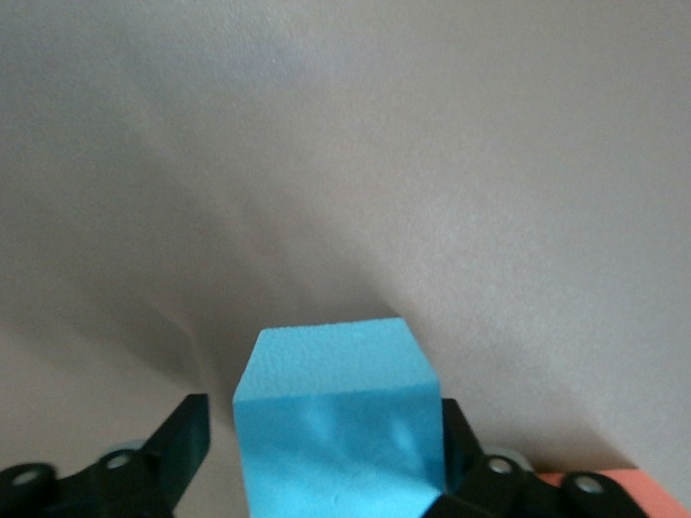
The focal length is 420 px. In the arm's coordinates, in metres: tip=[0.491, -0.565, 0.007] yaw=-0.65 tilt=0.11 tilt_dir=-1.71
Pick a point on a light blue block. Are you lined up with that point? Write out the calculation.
Light blue block: pixel (336, 432)
Going straight down, the gripper lands at: (322, 421)
Offset right in the image ≈ 0.005 m
Offset up in the image ≈ 0.023 m (measured in the arm's xy plane; from this camera angle, the point appears below the landing spot)
Image right, in the arm's axes = (cos(yaw), sin(yaw)) = (cos(-0.65), sin(-0.65)) = (0.796, -0.605)
Image up, in the arm's axes = (-sin(yaw), cos(yaw)) = (0.605, 0.796)
Move = offset right * image right + offset up * image up = 0.005 * (0.796, -0.605) + 0.023 * (0.605, 0.796) = (0.018, 0.015) m
Target = tip + move = (0.491, -0.565) + (0.018, 0.015) = (0.509, -0.550) m
Distance to move = sqrt(0.018^2 + 0.015^2) = 0.023 m
Lined up (within 0.02 m)? 0.023 >= 0.02, so no
